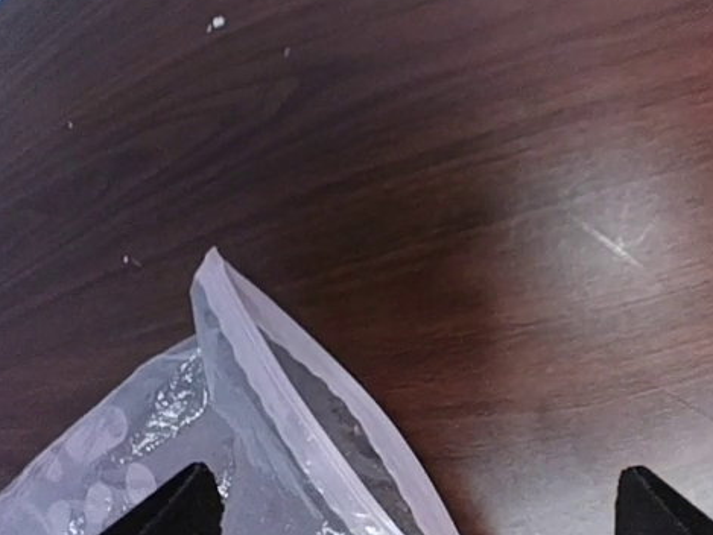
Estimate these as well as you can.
**Question:** The bag at (333,502), relative to the gripper: left side or right side?
**Answer:** Left.

**Question:** Up or down in the image to point at the bag at (333,502)?
**Answer:** Down.

**Question:** Distance from the jaw tips to the bag at (333,502) along the approach axis?
**Answer:** About 4.9 centimetres.

